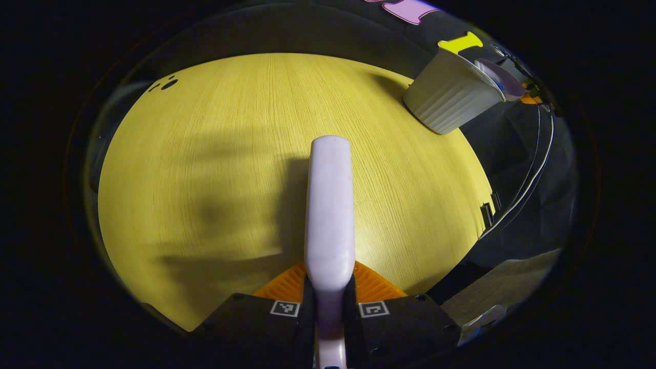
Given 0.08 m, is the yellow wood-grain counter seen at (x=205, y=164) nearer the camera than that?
No

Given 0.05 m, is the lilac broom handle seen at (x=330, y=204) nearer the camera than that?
No

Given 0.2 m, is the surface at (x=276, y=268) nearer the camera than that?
Yes

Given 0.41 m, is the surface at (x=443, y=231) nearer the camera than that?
Yes

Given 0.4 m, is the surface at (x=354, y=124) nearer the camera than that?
Yes

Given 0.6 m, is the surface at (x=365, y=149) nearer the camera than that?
Yes

